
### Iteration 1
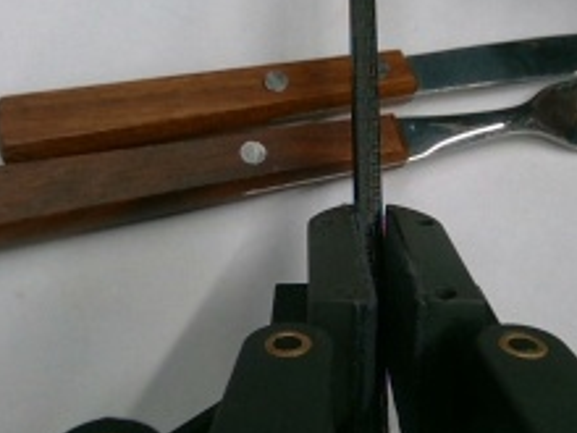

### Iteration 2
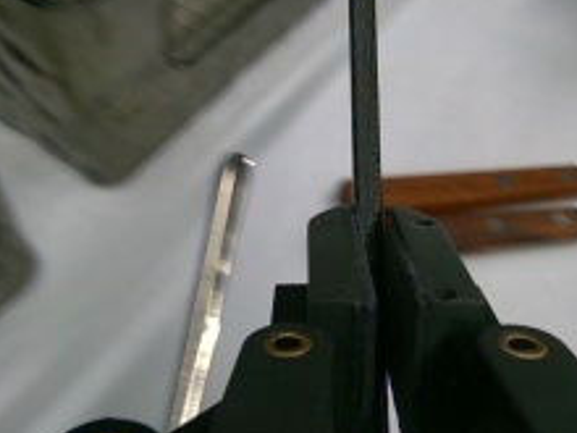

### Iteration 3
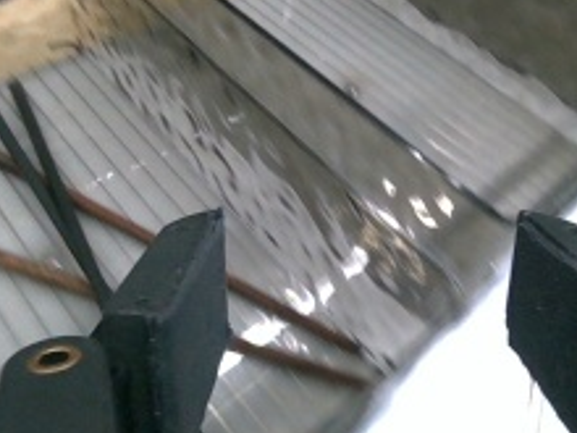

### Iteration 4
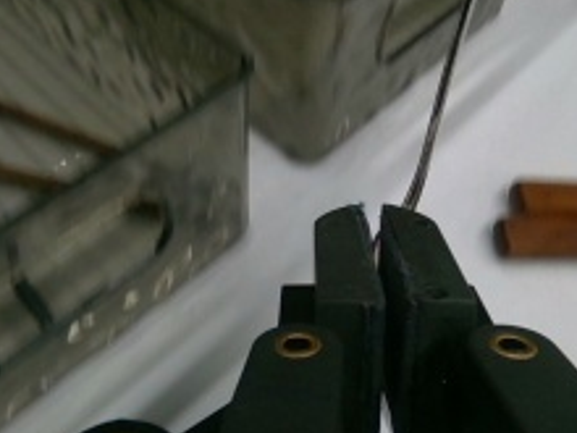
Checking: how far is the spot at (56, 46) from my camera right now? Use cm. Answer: Approx. 24.7 centimetres.
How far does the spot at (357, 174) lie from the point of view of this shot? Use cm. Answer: Approx. 22.3 centimetres.
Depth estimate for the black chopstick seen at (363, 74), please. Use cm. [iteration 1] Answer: Approx. 10.2 centimetres.
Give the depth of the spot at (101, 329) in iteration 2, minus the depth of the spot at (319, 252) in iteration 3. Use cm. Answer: -3.7 centimetres.
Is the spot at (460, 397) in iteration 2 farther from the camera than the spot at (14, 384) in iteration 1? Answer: No.
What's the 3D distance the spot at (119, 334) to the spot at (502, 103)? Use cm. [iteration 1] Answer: Approx. 11.5 centimetres.
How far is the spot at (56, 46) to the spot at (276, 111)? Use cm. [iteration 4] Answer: Approx. 10.7 centimetres.
